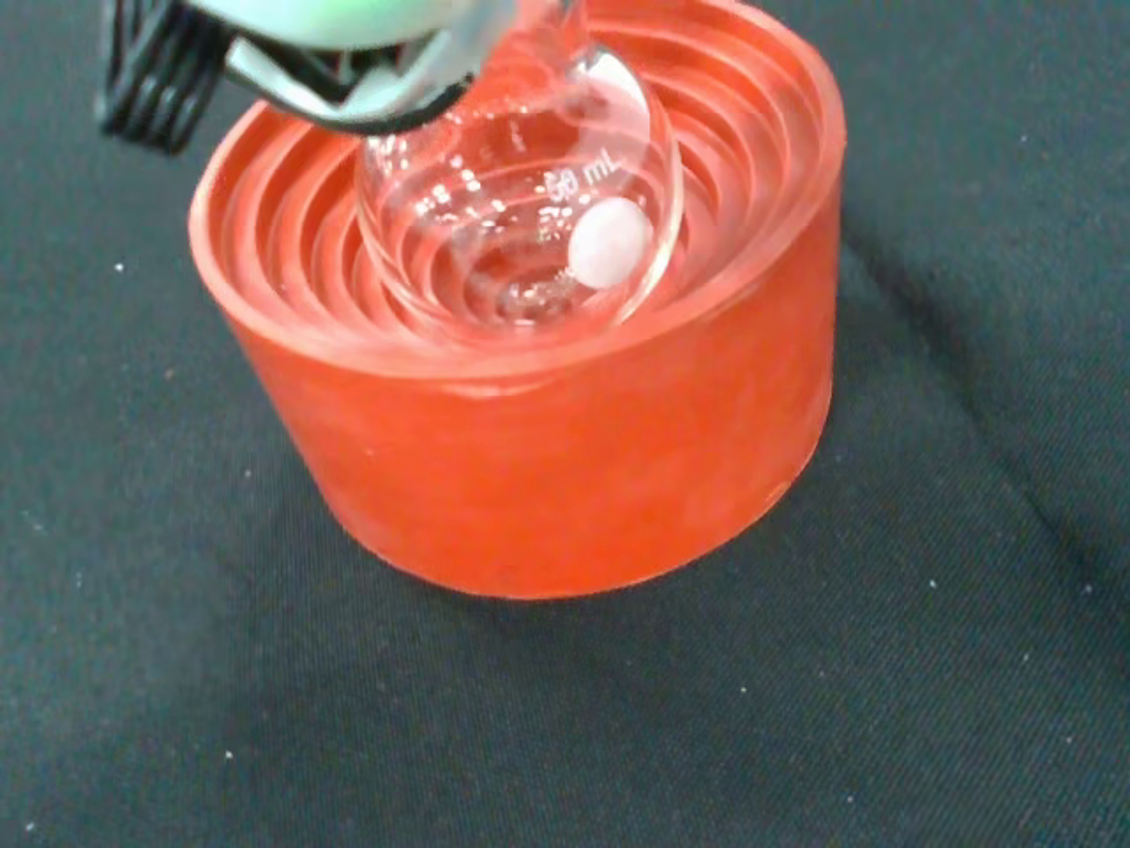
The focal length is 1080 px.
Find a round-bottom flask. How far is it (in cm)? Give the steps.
Position in the image: (523, 216)
Endpoints: (395, 302), (654, 95)
Apparent size = √((654 − 395)² + (302 − 95)²) = 332 px
True size ≈ 4.8 cm
Depth = focal length × true size / apparent size = 1080 × 4.8 / 332 = 15.6 cm
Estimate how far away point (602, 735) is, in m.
0.147
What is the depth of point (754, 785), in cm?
14.0
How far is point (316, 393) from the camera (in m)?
0.141
